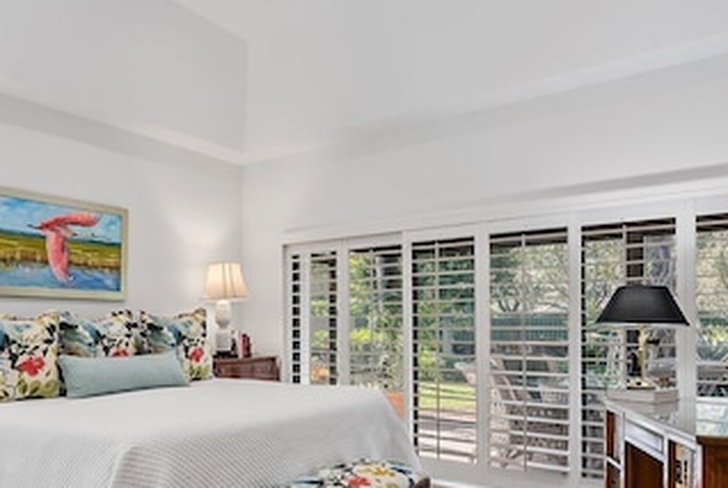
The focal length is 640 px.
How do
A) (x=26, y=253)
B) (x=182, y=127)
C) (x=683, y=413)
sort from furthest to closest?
1. (x=182, y=127)
2. (x=26, y=253)
3. (x=683, y=413)

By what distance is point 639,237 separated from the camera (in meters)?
4.05

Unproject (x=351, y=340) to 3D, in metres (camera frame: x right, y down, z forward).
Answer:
(-0.11, 0.76, 4.95)

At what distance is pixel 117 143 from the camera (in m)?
4.58

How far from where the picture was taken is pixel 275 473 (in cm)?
252

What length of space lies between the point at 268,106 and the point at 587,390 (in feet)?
10.0

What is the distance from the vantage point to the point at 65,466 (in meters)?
2.14

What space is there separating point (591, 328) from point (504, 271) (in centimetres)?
64

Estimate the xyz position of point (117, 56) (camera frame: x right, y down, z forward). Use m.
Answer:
(-1.63, -1.22, 4.21)

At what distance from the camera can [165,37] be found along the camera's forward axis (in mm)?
4532

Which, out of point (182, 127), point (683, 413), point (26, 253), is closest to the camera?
point (683, 413)

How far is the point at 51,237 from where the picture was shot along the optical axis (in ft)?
13.1

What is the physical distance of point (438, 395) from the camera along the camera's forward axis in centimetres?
452

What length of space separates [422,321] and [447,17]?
199 centimetres

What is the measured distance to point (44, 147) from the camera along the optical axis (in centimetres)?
406

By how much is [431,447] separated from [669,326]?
174 cm

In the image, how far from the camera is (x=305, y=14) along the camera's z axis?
4.85m

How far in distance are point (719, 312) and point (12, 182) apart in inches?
165

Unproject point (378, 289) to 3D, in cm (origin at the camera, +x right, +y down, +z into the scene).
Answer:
(9, 36, 487)

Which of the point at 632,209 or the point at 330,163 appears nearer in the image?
the point at 632,209

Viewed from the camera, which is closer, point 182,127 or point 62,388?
point 62,388

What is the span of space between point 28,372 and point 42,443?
2.95ft

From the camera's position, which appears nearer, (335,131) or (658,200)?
(658,200)
